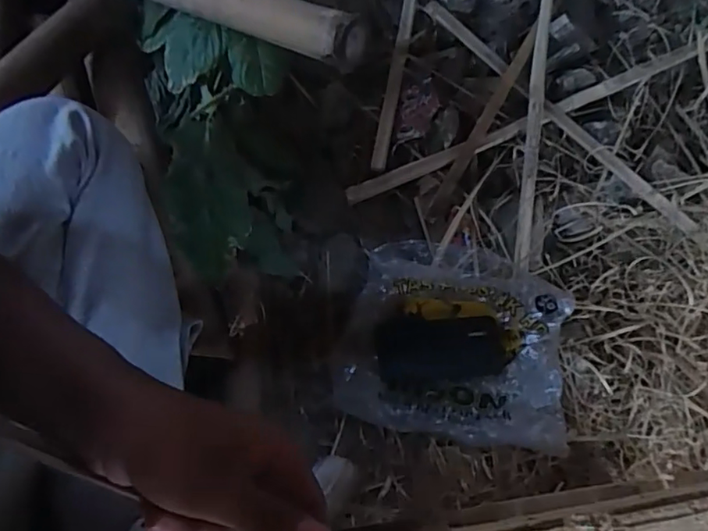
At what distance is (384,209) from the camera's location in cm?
81.5

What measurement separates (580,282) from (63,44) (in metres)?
0.80

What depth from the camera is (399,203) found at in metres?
0.82

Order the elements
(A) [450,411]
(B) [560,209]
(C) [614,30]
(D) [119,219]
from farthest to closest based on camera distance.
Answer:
(C) [614,30], (B) [560,209], (A) [450,411], (D) [119,219]

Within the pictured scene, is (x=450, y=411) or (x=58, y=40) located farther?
(x=58, y=40)

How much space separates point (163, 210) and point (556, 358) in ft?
1.71

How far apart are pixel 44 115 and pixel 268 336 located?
350mm

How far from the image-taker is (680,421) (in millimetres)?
681

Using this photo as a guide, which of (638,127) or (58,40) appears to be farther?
(638,127)

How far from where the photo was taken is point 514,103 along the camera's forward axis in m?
0.90

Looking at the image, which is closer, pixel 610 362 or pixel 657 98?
pixel 610 362

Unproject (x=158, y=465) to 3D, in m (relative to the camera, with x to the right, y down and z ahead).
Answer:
(-0.103, 0.105, 0.291)

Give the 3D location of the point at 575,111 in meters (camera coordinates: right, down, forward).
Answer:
(0.367, -0.255, 0.900)

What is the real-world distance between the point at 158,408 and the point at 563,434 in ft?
1.67

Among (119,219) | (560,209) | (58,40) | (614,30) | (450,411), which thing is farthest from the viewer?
(614,30)

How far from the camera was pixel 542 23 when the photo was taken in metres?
0.94

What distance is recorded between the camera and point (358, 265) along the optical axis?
78.6 centimetres

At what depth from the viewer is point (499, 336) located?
2.389 feet

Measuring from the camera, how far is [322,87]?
875 mm

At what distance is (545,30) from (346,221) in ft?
1.63

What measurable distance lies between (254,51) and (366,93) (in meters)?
0.29

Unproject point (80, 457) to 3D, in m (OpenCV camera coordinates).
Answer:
(-0.150, 0.106, 0.303)

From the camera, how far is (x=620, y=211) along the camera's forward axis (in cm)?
83.5
